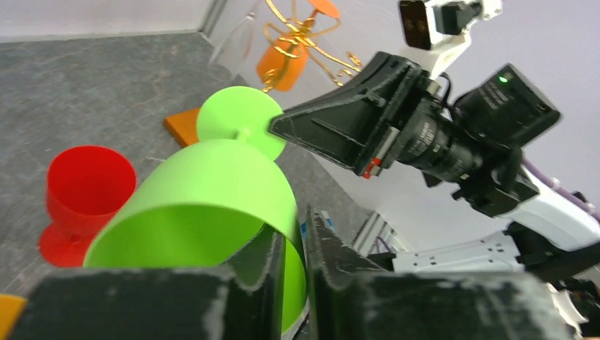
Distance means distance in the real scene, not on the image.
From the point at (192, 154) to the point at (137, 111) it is fifty-five centimetres.
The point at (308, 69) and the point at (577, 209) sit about sixty-three centimetres from each other.
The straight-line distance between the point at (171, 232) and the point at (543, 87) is seventy-three centimetres.
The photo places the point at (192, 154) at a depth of fourteen centimetres.
